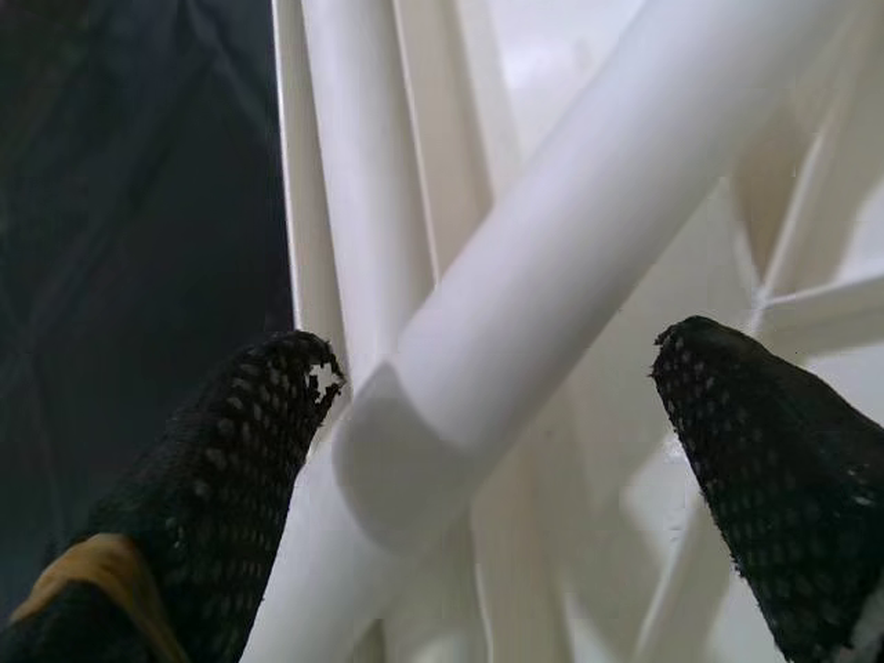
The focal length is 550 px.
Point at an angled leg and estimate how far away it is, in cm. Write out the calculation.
Location: (580, 223)
Opposite edges: (454, 262), (578, 359)
Size in pixels = √((578 - 454)² + (359 - 262)²) = 157 px
True size ≈ 3.0 cm
Depth = focal length · true size / size in pixels = 550 · 3.0 / 157 = 10.5 cm
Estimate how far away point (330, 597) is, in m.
0.108
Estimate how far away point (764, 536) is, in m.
0.071
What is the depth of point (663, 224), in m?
0.101
